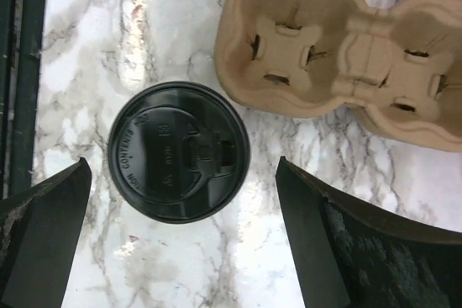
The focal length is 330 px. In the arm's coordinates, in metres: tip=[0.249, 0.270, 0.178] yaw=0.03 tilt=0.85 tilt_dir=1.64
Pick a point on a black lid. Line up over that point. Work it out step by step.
Black lid: pixel (179, 151)
Where the gripper would land: (189, 158)
Gap right in the picture ≈ -0.006 m
Gap up in the picture ≈ 0.004 m
Picture right, in the arm's axes = (cos(yaw), sin(yaw)) = (cos(0.03), sin(0.03)) = (1.000, 0.030)
Picture up, in the arm's axes = (-sin(yaw), cos(yaw)) = (-0.030, 1.000)
Move = gap right * picture right + gap up * picture up = -0.006 * (1.000, 0.030) + 0.004 * (-0.030, 1.000) = (-0.006, 0.004) m
Target = tip + move = (0.249, 0.270) + (-0.006, 0.004) = (0.243, 0.274) m
Distance to move = sqrt((-0.006)^2 + 0.004^2) = 0.007 m
Lined up already (within 0.02 m)? 0.007 < 0.02, so yes
